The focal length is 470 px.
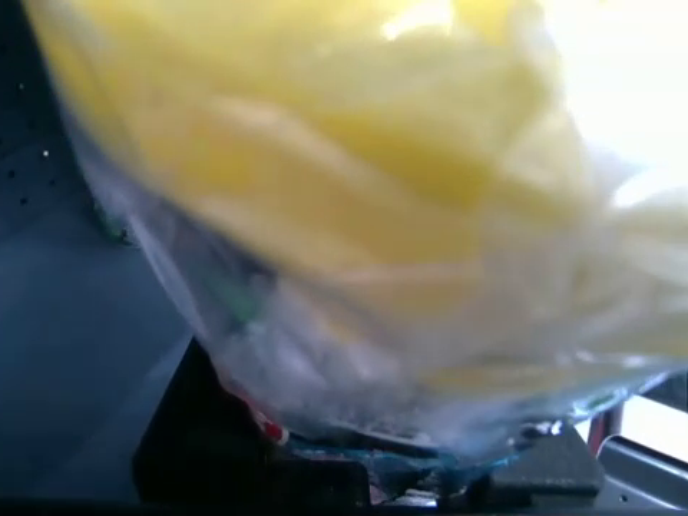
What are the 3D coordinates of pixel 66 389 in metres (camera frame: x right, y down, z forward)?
(-0.151, 0.072, 0.241)

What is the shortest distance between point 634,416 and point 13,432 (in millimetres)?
482

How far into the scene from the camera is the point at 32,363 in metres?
0.247

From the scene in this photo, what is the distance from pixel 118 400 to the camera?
0.242 metres

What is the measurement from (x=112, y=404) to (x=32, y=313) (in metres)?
0.083

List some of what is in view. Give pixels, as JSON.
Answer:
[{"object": "yellow lid", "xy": [417, 201]}]

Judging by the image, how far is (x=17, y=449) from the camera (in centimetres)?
21.6

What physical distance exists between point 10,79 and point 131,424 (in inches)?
8.57

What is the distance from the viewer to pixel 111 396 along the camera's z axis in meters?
0.243

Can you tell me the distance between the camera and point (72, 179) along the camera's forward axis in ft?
1.113

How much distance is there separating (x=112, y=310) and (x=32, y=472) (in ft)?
0.323

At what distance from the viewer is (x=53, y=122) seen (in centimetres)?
30.4

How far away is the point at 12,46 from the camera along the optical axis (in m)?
0.259

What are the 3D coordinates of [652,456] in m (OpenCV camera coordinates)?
(0.260, 0.169, 0.418)

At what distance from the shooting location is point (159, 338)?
0.892ft
